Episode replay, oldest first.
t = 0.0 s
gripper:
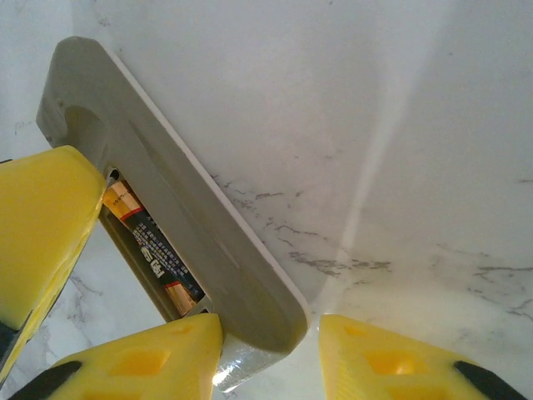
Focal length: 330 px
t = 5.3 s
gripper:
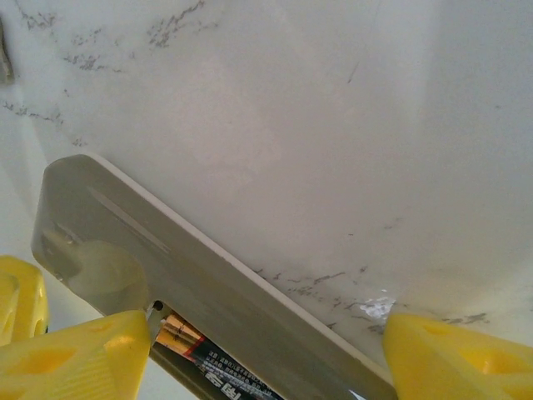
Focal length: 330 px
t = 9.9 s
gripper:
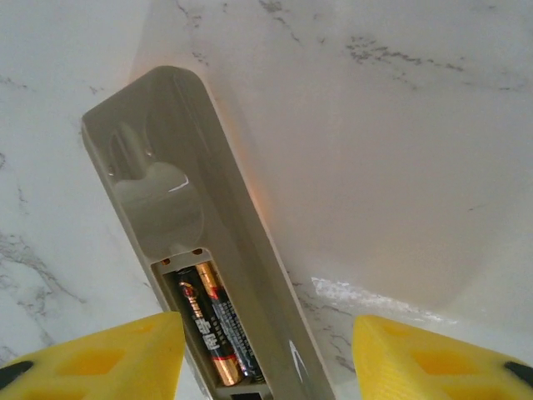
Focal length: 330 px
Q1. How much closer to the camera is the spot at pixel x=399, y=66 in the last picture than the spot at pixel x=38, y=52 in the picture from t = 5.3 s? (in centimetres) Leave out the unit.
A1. 2.1

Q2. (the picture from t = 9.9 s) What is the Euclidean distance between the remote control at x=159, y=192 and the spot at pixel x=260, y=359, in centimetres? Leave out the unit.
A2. 6.1

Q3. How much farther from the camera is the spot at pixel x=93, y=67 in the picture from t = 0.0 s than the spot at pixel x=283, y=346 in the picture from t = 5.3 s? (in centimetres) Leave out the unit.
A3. 2.5

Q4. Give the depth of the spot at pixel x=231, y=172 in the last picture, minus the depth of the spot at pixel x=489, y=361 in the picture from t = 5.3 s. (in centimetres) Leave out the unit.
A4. 2.9

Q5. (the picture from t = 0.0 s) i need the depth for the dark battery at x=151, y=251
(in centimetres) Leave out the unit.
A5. 10.2

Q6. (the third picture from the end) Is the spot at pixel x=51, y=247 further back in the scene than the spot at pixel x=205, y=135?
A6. no

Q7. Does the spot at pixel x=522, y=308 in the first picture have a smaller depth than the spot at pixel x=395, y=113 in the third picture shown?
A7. yes

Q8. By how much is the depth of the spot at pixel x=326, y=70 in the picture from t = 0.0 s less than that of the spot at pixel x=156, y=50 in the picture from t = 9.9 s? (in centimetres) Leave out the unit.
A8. 2.9

